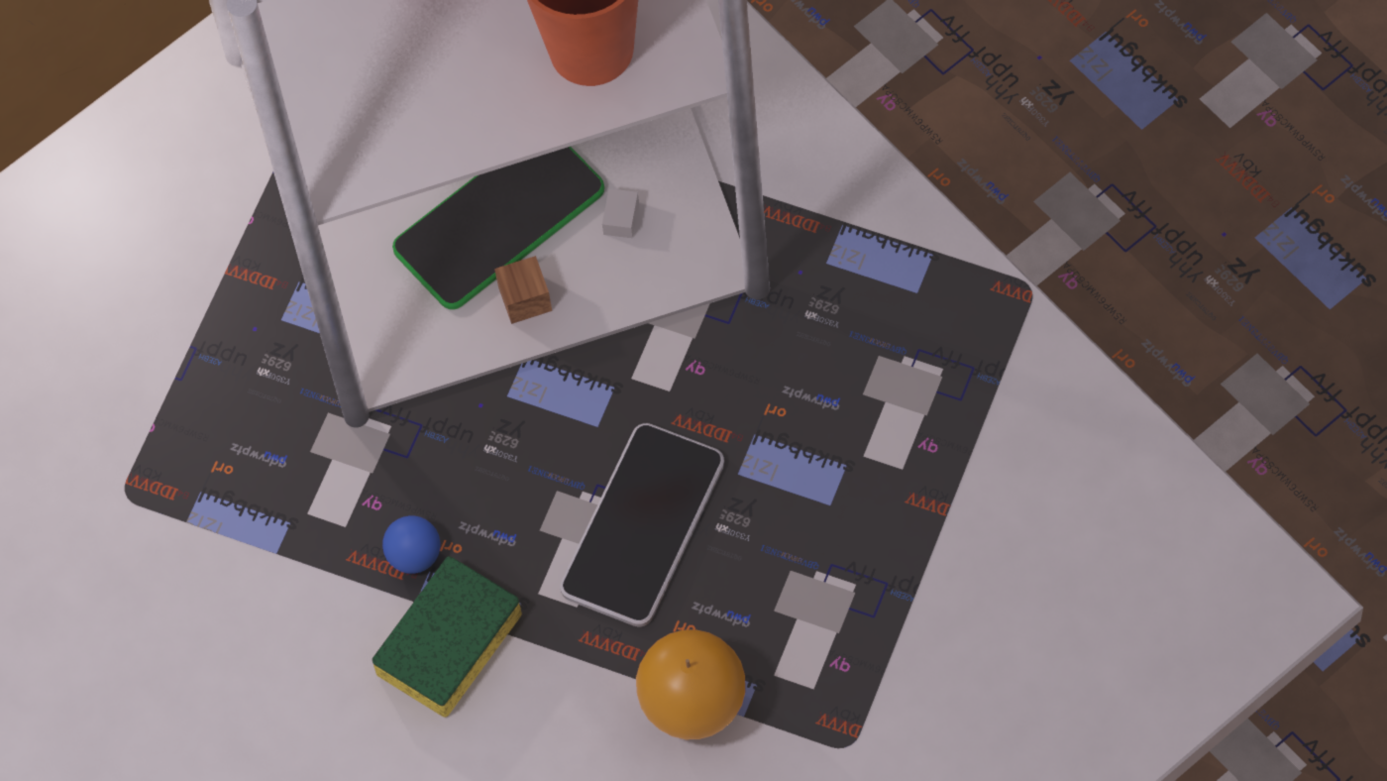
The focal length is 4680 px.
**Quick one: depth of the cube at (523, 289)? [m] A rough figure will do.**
The cube at (523, 289) lies at roughly 3.3 meters from the camera.

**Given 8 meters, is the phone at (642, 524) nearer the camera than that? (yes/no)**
yes

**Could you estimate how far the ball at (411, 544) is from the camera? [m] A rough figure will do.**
The camera is separated from the ball at (411, 544) by 3.2 meters.

